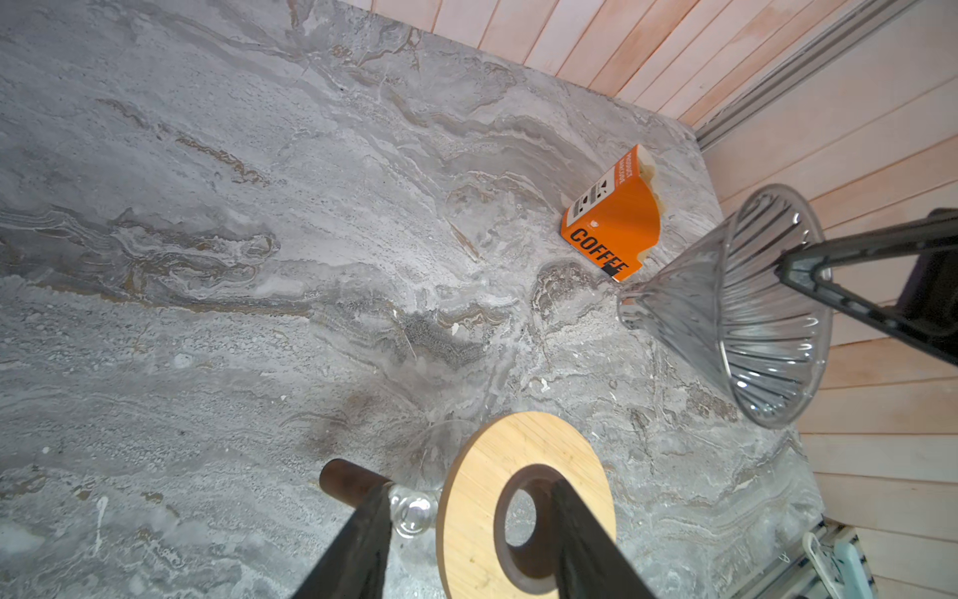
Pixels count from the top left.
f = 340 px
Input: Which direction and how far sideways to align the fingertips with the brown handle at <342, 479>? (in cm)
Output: Left 8.0 centimetres.
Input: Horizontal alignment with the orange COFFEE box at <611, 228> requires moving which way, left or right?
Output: Right.
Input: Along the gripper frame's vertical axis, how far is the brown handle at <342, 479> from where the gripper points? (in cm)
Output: Down 10.1 centimetres.
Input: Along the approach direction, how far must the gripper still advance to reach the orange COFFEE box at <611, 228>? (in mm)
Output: About 341 millimetres.
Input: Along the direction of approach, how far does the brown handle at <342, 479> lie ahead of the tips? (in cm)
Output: About 8.6 centimetres.
